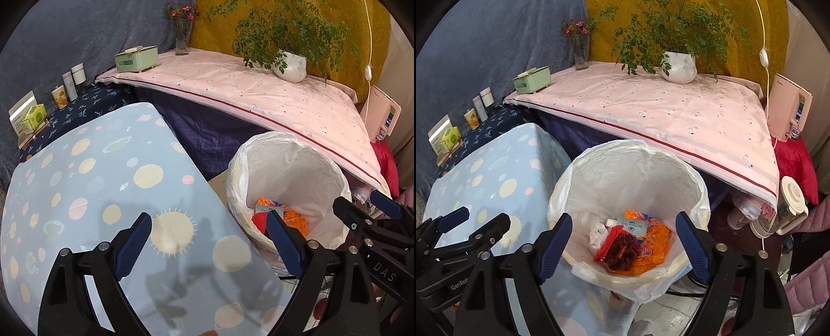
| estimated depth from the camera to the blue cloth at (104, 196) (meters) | 0.229 |
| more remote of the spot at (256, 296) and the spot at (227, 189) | spot at (227, 189) |
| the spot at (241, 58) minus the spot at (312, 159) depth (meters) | 0.530 |
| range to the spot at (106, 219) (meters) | 0.203 |
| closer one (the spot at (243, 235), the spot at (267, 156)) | spot at (243, 235) |
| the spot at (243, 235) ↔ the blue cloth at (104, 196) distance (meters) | 0.233 |
